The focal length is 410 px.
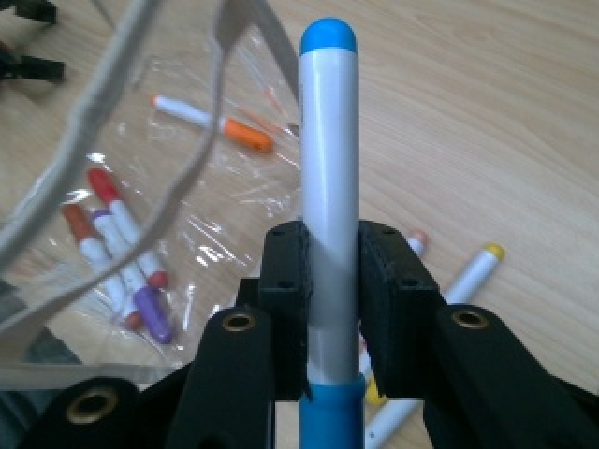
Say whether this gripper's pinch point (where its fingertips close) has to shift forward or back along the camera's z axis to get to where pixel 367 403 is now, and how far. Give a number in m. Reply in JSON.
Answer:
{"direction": "forward", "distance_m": 0.155}

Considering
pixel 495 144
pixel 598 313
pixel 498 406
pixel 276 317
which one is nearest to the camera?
pixel 498 406

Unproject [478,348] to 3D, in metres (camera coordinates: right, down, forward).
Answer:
(0.029, 0.020, 0.065)

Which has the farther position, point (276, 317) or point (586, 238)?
point (586, 238)

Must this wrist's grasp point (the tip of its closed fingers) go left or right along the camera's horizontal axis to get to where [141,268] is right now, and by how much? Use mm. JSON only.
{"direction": "left", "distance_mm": 134}

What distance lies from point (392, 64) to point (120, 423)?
0.366 metres

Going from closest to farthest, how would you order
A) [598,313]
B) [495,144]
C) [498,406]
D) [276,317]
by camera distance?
[498,406], [276,317], [598,313], [495,144]

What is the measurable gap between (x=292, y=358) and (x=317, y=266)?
0.114 feet

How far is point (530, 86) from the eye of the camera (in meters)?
0.328

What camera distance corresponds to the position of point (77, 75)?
0.434m

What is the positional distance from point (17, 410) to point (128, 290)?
12.9cm

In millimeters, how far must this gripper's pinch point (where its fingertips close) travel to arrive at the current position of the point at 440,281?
201

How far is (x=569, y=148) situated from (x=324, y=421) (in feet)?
0.979

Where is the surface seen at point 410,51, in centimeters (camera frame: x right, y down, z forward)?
(9.9, -15.5, 36.2)

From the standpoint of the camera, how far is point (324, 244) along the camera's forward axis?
0.111 m

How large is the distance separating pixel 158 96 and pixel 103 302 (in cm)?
20.3

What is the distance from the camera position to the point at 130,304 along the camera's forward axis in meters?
0.311

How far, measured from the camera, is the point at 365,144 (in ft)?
1.106

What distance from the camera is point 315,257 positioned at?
0.111 metres

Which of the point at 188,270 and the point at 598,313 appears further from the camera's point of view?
the point at 188,270

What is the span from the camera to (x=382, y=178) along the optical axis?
0.324 meters

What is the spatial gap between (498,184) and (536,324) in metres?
0.103

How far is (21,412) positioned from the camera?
0.315 meters

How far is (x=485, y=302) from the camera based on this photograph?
27.8 centimetres

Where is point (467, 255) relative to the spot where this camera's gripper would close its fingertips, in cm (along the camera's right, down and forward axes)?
(11.2, 1.6, 17.9)

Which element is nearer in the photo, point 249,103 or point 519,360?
point 519,360

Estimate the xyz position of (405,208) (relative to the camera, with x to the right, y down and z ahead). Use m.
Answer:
(0.081, -0.012, 0.312)
